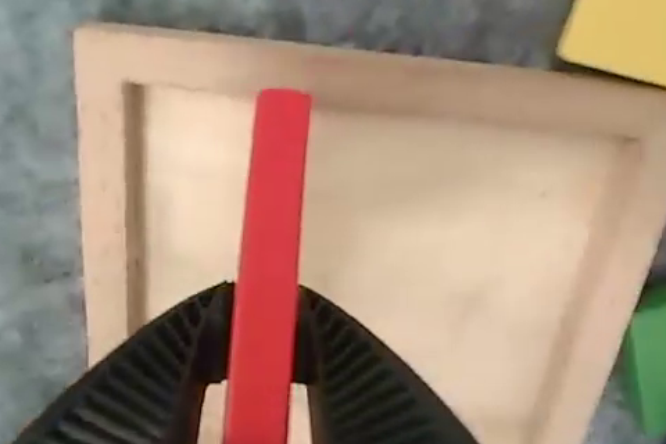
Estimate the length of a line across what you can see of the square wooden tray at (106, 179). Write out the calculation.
Actual size: about 12.7 cm
Opposite edges: (77, 122), (631, 314)
Size in the image = sqrt((631 - 77)^2 + (314 - 122)^2) = 586 px
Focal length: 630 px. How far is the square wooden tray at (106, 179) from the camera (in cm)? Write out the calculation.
Depth = focal length * actual size / size in the image = 630 * 12.7 / 586 = 13.7 cm
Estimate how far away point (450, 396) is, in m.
0.163
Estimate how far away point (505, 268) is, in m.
0.145
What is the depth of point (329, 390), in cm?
9.6
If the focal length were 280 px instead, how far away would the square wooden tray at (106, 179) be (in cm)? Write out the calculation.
Depth = focal length * actual size / size in the image = 280 * 12.7 / 586 = 6.1 cm
